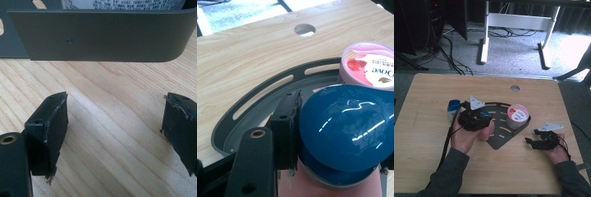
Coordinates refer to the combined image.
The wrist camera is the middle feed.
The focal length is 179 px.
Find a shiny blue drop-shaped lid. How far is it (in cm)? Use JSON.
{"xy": [358, 123], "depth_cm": 7.2}
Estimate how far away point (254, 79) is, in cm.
31.5
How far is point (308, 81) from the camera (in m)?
0.316
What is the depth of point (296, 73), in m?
0.294
